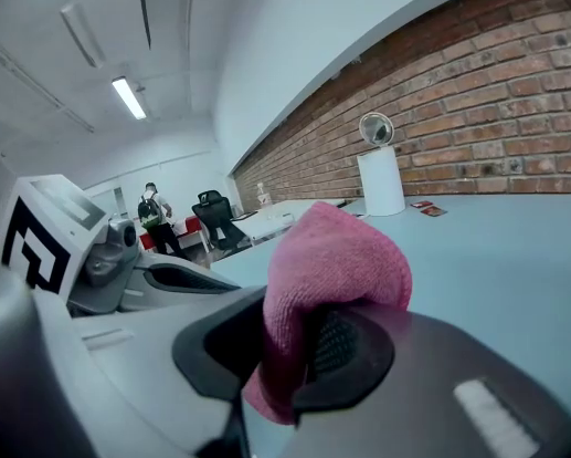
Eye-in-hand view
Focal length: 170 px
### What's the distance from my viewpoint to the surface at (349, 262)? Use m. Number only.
0.076

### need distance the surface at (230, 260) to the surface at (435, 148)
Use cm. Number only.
84.0

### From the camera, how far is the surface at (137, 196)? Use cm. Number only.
326.3

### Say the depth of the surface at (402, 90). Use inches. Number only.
17.1

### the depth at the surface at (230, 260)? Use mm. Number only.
546

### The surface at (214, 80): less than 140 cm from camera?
no

